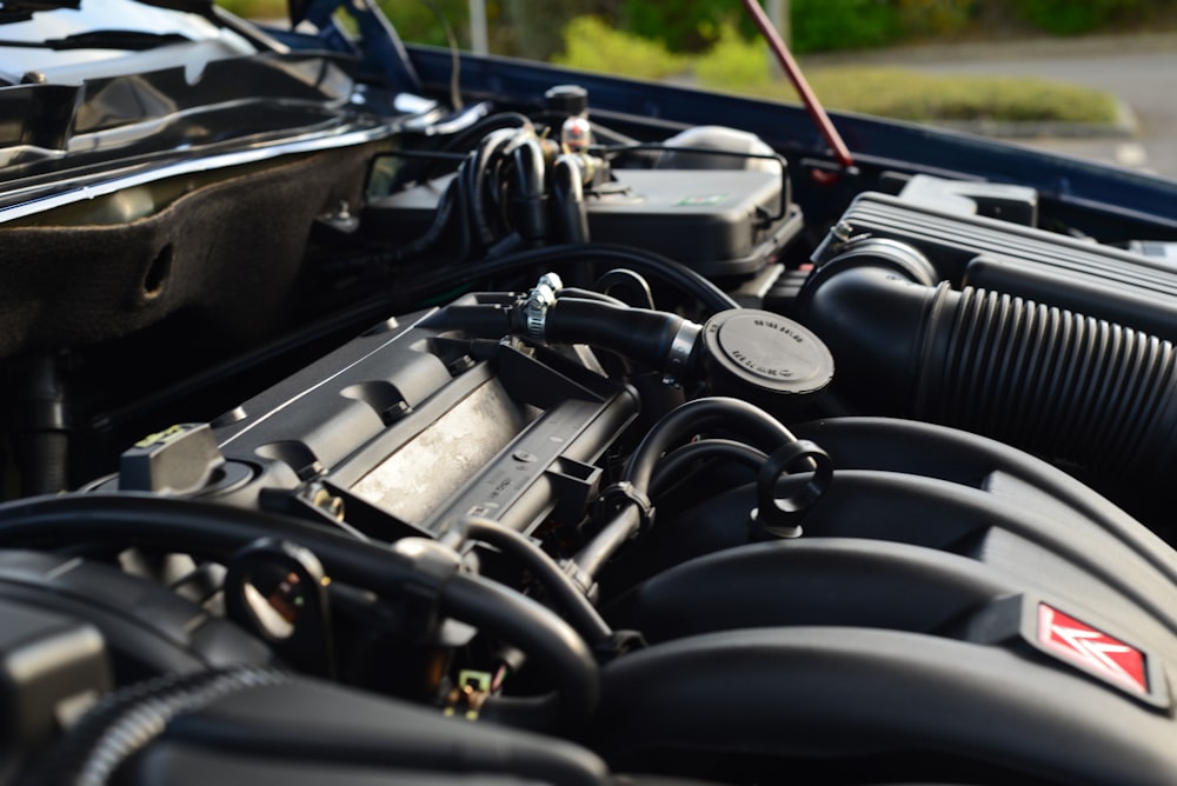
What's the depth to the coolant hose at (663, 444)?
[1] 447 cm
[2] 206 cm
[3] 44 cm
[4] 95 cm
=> 4
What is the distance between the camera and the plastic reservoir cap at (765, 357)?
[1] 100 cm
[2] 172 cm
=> 1
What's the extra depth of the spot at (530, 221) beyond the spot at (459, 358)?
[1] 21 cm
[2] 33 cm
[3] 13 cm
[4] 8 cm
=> 1
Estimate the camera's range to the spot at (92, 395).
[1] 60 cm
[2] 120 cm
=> 2
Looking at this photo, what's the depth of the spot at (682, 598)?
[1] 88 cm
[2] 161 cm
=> 1
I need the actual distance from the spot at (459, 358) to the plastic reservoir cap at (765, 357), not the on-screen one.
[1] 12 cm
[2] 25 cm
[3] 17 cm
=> 3
